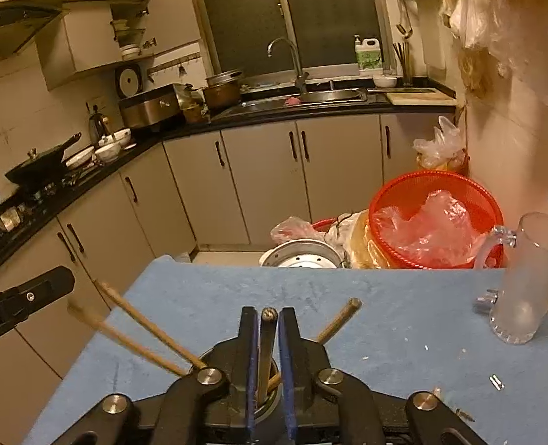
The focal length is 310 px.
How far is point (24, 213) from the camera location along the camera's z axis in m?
0.866

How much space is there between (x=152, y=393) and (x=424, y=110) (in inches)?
51.45

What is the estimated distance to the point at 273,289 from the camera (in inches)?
18.33

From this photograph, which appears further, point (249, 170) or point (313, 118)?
point (249, 170)

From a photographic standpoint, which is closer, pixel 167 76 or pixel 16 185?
pixel 16 185

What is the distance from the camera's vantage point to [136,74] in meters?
1.797

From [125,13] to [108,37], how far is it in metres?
0.448

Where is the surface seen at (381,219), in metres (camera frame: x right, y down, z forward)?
(0.243, -0.009, 0.661)

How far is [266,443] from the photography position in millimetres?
248

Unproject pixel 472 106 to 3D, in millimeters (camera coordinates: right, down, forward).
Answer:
(704, -417, 863)

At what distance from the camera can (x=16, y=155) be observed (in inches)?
44.23

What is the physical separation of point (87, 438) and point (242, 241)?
1.743 metres

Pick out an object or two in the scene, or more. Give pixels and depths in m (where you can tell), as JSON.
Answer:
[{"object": "cup", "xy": [265, 425], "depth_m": 0.225}, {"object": "upright chopstick", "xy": [267, 351]}, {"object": "glass mug", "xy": [529, 276]}]

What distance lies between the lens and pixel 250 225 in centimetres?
170.0

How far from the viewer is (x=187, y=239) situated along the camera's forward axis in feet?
5.830

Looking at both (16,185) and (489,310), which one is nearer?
(489,310)

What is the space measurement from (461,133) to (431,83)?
1.745 ft

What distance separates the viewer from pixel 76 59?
1.156 meters
